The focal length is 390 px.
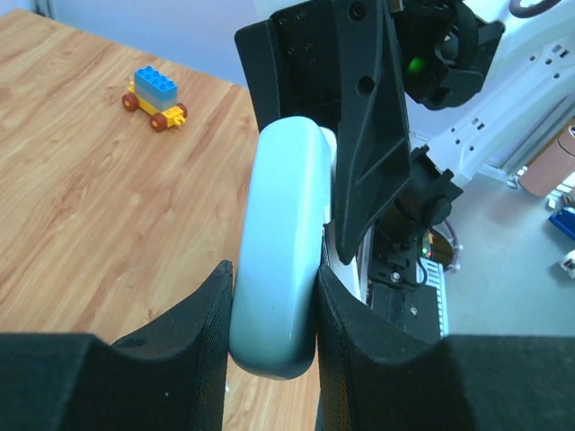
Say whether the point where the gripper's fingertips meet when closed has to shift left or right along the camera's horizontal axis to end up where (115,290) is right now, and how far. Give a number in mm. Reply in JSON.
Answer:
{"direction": "left", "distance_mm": 192}

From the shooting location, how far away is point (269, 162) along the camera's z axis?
0.152 m

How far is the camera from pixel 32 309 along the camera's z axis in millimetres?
397

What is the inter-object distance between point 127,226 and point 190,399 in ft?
1.540

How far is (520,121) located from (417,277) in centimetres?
24.2

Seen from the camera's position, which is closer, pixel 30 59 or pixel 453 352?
pixel 453 352

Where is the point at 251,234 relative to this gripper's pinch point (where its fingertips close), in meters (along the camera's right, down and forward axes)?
(-0.008, -0.013, -0.009)

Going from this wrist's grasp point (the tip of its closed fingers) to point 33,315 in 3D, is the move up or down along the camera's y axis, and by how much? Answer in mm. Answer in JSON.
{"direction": "down", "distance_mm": 84}

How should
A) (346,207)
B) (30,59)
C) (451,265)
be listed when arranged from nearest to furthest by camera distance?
1. (346,207)
2. (451,265)
3. (30,59)

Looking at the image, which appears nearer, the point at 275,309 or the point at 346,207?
the point at 275,309

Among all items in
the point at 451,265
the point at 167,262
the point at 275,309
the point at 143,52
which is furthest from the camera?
the point at 143,52

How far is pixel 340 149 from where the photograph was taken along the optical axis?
0.588 feet

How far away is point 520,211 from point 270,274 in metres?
0.764

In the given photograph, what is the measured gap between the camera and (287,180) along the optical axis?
0.480 feet

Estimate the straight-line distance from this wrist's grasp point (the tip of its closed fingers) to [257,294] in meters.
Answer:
0.021

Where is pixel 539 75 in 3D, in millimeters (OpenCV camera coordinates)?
(273, -151, 426)

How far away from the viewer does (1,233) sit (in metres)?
0.440

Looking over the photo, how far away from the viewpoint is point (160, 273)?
464mm

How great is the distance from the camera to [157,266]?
46.9 cm

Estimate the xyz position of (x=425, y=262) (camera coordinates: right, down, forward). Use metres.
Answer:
(0.209, 0.072, 0.594)

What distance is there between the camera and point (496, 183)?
2.588ft

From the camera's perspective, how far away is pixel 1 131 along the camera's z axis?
535mm

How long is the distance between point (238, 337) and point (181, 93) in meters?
0.658

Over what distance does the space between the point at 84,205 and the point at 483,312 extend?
1.878ft

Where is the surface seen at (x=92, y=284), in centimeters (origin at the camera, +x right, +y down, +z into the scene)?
(-22.2, 7.8, 43.1)

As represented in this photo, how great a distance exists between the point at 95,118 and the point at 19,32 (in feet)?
0.909

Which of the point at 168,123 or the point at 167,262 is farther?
the point at 168,123
